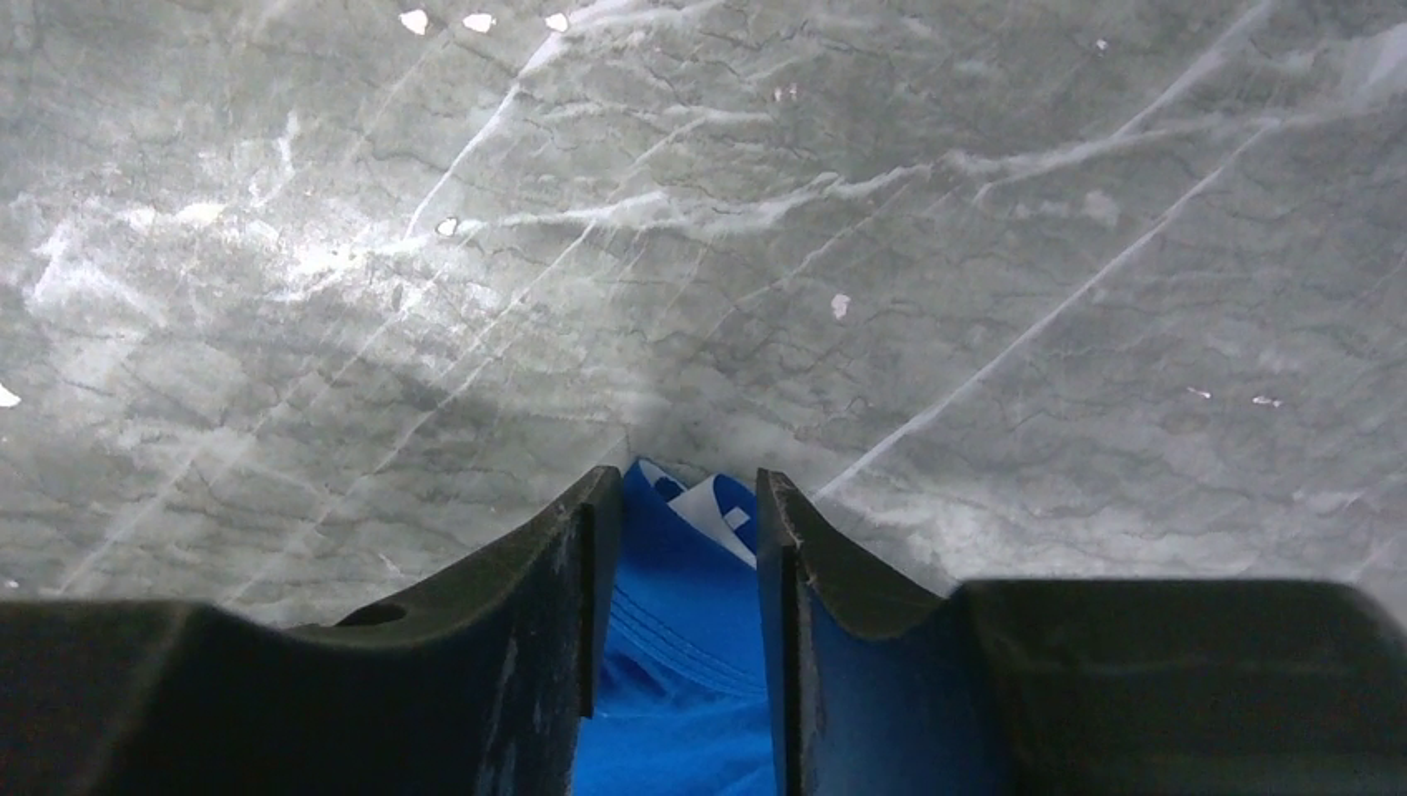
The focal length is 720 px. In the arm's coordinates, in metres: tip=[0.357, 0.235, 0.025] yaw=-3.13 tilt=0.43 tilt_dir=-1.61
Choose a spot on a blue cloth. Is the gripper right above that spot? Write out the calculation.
Blue cloth: pixel (676, 737)
Going straight down, the gripper lands at: (690, 448)
Error right in the image ≈ -0.005 m
Error up in the image ≈ -0.072 m
Image right, in the arm's axes = (cos(yaw), sin(yaw)) = (cos(-3.13), sin(-3.13)) = (-1.000, -0.012)
Image up, in the arm's axes = (-sin(yaw), cos(yaw)) = (0.012, -1.000)
Move = error right * image right + error up * image up = -0.005 * (-1.000, -0.012) + (-0.072) * (0.012, -1.000) = (0.004, 0.072) m
Target = tip + move = (0.357, 0.235) + (0.004, 0.072) = (0.361, 0.307) m
Length of the move = sqrt(0.004^2 + 0.072^2) = 0.072 m
Lined up (within 0.02 m)? 0.072 >= 0.02, so no
